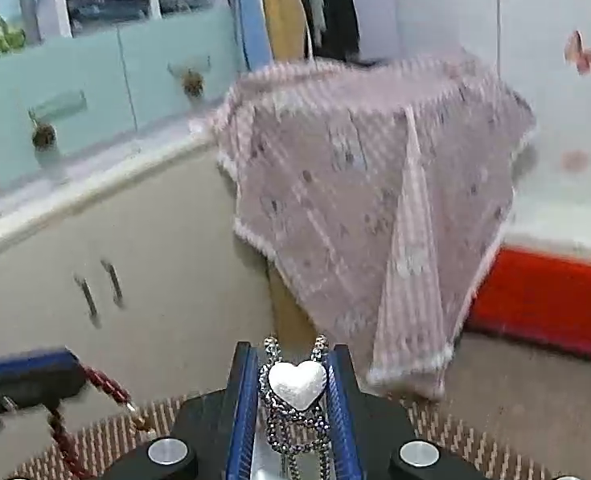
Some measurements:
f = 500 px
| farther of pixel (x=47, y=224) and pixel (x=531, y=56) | pixel (x=531, y=56) |
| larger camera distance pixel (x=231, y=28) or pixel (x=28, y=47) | pixel (x=231, y=28) |
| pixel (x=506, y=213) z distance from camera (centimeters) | 134 |
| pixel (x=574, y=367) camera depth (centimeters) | 130 |
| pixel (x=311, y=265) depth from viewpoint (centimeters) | 119 |
